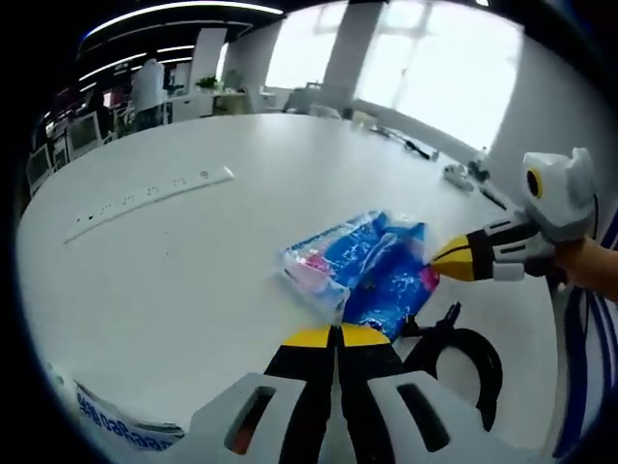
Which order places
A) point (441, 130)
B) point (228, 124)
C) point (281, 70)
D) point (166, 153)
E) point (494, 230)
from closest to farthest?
point (494, 230), point (166, 153), point (228, 124), point (441, 130), point (281, 70)

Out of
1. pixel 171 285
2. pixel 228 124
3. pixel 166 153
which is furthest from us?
pixel 228 124

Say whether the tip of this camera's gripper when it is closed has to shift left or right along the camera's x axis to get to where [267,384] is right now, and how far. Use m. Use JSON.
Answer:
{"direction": "left", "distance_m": 0.018}

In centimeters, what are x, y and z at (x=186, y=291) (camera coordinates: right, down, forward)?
(-10.9, 4.1, 12.6)

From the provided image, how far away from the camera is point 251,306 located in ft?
0.44

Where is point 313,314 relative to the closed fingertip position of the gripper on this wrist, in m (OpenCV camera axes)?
(-0.009, 0.005, 0.019)

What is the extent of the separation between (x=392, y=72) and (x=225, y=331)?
265.2 cm

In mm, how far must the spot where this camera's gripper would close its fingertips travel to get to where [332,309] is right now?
8

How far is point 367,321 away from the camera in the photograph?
0.13 m

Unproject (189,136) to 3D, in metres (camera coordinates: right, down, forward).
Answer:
(-0.362, -0.264, 0.392)

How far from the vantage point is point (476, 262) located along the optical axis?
148 millimetres

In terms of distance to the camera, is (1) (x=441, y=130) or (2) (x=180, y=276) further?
(1) (x=441, y=130)

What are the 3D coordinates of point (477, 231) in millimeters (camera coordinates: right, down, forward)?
(154, -7, 172)

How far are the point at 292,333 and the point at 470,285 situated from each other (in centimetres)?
21.9

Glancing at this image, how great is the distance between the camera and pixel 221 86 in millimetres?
2055

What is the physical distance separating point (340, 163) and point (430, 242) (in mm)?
245

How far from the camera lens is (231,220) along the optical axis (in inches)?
7.77

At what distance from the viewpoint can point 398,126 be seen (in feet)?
6.40

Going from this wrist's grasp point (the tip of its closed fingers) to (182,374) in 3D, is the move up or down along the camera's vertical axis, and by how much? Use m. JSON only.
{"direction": "down", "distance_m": 0.034}

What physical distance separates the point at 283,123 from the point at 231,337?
731 mm

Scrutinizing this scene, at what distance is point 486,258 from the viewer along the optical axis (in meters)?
0.14

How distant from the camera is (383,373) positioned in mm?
62

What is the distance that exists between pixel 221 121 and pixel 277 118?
0.798 ft

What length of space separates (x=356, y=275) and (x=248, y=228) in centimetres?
11.8

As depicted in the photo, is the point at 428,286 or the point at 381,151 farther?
the point at 381,151

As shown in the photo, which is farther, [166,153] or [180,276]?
[166,153]

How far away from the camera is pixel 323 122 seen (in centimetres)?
83.2
